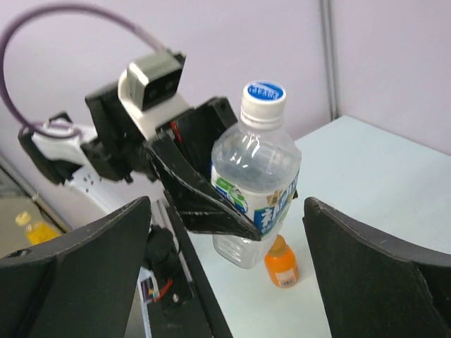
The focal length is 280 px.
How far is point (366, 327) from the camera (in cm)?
8.2
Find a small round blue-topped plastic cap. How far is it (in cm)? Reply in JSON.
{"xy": [263, 100], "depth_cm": 17.8}
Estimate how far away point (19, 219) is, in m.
0.68
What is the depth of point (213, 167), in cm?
22.2
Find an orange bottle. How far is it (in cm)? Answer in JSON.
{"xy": [280, 262], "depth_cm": 52.5}
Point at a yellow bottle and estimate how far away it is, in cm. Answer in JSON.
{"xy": [39, 232], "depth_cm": 70.6}
